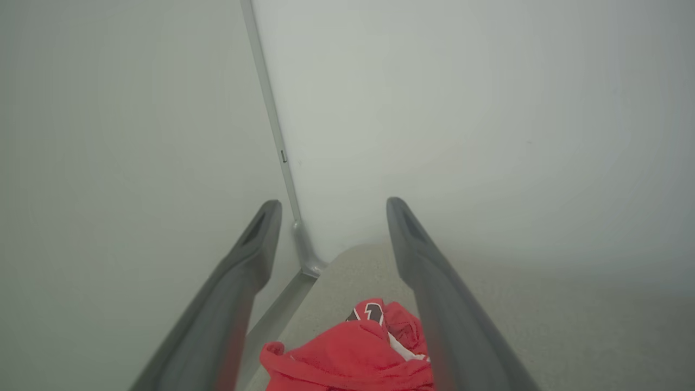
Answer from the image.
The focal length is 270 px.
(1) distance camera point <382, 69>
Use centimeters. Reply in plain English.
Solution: Maybe 53.3 cm.
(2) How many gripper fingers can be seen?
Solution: There are two gripper fingers in view.
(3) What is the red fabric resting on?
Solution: A plain grey surface
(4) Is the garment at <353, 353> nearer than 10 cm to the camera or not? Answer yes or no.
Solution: No
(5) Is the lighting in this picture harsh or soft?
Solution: Soft and even
